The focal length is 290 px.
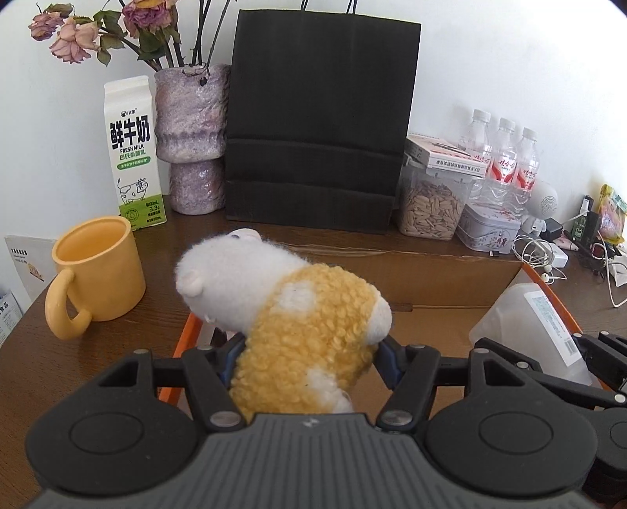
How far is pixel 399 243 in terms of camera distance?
43.1cm

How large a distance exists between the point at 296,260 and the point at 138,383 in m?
0.087

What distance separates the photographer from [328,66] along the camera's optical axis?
32.8 centimetres

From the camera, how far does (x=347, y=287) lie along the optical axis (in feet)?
0.398

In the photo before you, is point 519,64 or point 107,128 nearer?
point 107,128

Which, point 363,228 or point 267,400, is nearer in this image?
point 267,400

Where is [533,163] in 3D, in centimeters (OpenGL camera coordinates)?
(43.5, 19.3, -42.8)

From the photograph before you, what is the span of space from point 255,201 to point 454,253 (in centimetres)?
32.0

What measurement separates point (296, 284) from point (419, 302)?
0.224 m

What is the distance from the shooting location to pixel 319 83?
34.1 centimetres

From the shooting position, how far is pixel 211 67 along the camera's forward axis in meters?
0.324

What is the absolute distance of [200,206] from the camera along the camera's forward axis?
1.459ft

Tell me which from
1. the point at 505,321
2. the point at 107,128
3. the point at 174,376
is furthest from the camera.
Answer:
the point at 107,128

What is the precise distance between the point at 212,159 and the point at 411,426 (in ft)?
1.468

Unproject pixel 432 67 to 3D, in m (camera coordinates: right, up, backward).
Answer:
(0.211, 0.339, -0.397)

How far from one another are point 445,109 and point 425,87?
0.055 metres

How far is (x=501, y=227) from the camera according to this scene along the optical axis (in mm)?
414

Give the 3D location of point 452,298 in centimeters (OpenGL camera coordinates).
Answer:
(15.8, -4.1, -30.1)

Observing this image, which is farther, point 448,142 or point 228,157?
point 448,142

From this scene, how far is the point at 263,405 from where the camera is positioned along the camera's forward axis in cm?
9.1

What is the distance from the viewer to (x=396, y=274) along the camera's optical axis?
0.927 feet

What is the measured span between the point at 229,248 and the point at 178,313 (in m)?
0.171

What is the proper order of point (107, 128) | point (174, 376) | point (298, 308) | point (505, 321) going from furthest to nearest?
1. point (107, 128)
2. point (505, 321)
3. point (298, 308)
4. point (174, 376)
